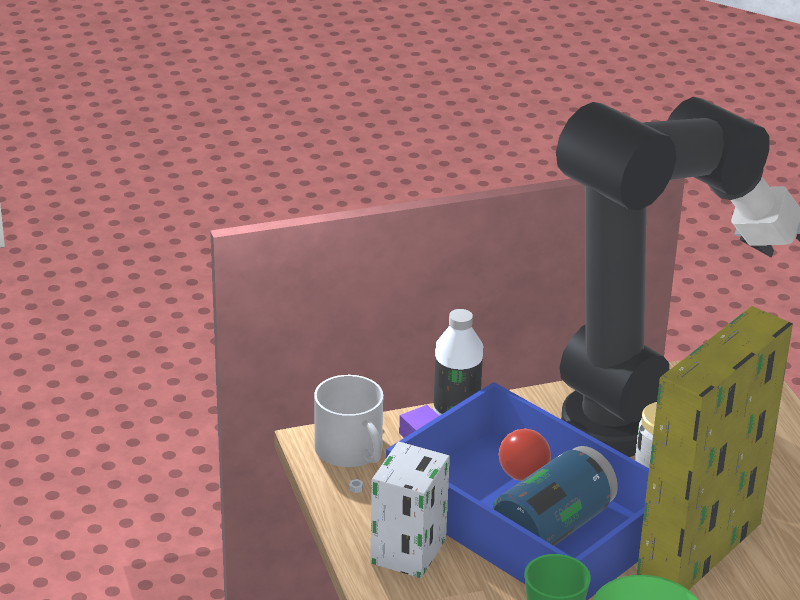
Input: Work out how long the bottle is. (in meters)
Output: Approximately 0.13 m
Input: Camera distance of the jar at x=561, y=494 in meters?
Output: Approximately 2.30 m
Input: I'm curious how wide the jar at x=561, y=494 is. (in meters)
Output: Approximately 0.08 m
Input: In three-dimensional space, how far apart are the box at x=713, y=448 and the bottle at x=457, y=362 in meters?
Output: Approximately 0.42 m
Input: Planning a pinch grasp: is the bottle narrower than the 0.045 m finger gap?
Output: No
